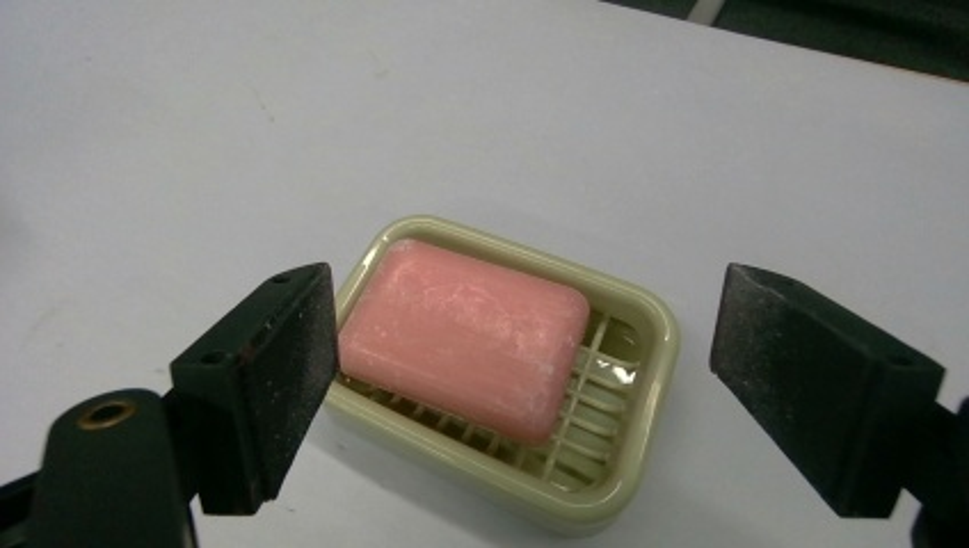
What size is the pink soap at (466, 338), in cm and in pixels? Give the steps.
True size ≈ 7.4 cm
Edges: (358, 302), (568, 372)
Size in pixels = √((568 - 358)² + (372 - 302)²) = 221 px
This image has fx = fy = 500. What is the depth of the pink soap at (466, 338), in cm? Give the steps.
Depth = focal length · true size / size in pixels = 500 · 7.4 / 221 = 16.7 cm
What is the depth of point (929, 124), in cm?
25.4
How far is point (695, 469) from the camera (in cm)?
17.8
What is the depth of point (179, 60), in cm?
32.3
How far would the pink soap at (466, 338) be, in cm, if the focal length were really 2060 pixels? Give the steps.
Depth = focal length · true size / size in pixels = 2060 · 7.4 / 221 = 69.0 cm
